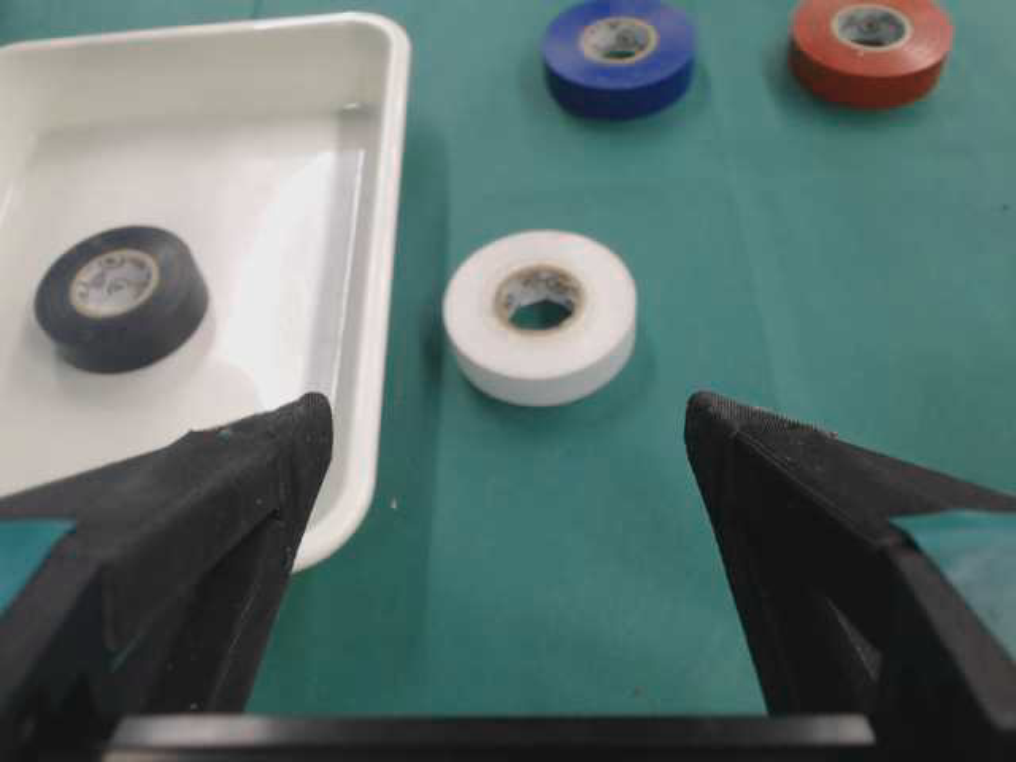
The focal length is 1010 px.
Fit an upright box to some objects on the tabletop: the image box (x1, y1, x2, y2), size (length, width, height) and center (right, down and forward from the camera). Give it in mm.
- white tape roll: [443, 230, 637, 406]; [75, 72, 21]; [13, -24, 403] mm

